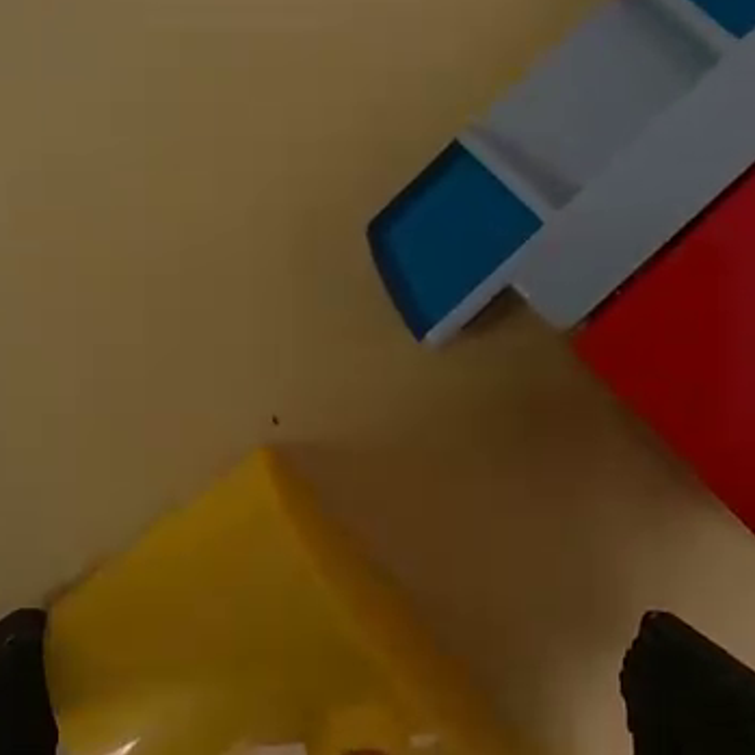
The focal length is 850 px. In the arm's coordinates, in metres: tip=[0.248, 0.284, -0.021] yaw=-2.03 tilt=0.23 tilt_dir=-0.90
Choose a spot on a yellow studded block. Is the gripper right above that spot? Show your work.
Yellow studded block: at (252, 658)
Where the gripper would land: (340, 658)
Gap right in the image ≈ -0.010 m
Gap up in the image ≈ 0.007 m
Image right, in the arm's axes = (cos(yaw), sin(yaw)) = (cos(-2.03), sin(-2.03)) = (-0.443, -0.896)
Image up, in the arm's axes = (-sin(yaw), cos(yaw)) = (0.896, -0.443)
Move = gap right × image right + gap up × image up = -0.010 × (-0.443, -0.896) + 0.007 × (0.896, -0.443) = (0.011, 0.006) m
Goal = tip + move = (0.248, 0.284) + (0.011, 0.006) = (0.259, 0.290) m
Distance to move = √(0.011² + 0.006²) = 0.013 m
Lined up (within 0.02 m)? 0.013 < 0.02, so yes
